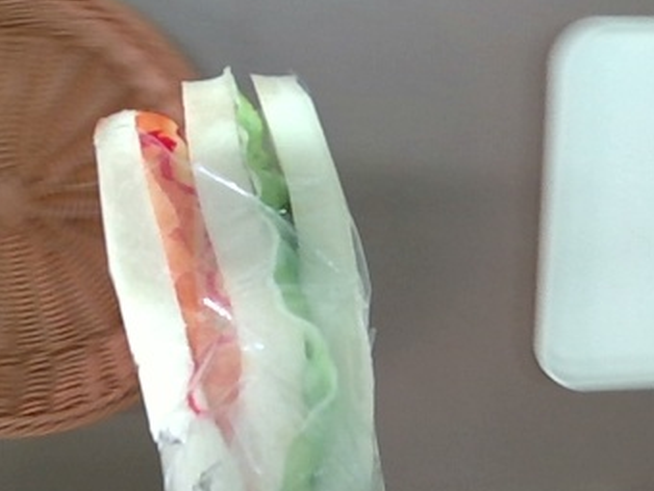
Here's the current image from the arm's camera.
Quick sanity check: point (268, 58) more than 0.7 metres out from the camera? No
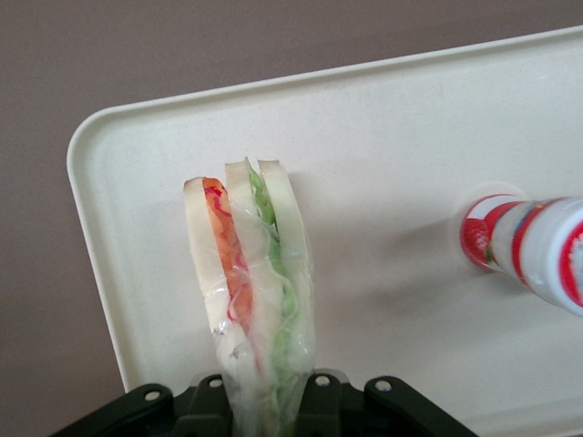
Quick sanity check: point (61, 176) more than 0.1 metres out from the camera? Yes
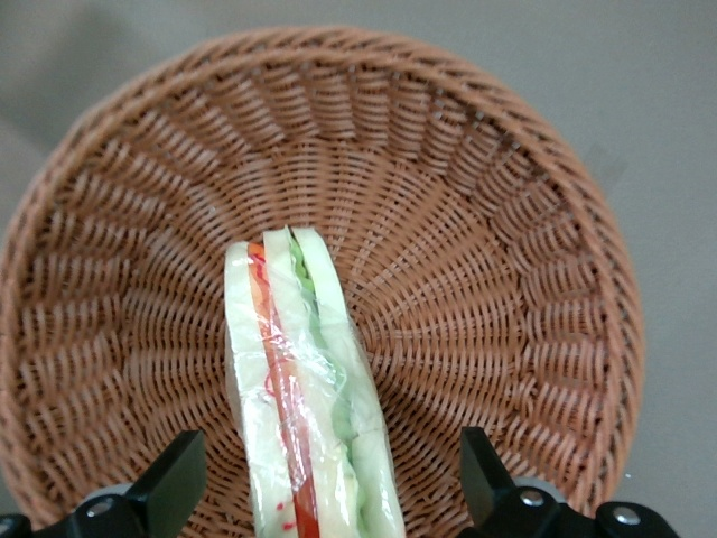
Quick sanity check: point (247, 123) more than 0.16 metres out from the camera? Yes
